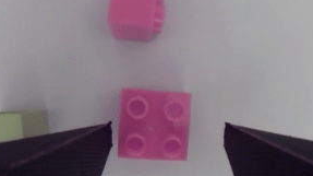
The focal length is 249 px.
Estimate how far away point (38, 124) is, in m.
0.106
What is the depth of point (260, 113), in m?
0.133
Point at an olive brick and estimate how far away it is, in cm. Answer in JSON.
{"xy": [10, 126], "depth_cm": 8.7}
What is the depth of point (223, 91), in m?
0.132
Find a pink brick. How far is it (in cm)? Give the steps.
Location: (154, 124)
Edges: (119, 122), (189, 127)
Size in pixels = sqrt((189 - 119)^2 + (127 - 122)^2) = 70 px
Actual size ≈ 3.1 cm
Depth = focal length * actual size / size in pixels = 249 * 3.1 / 70 = 11.0 cm
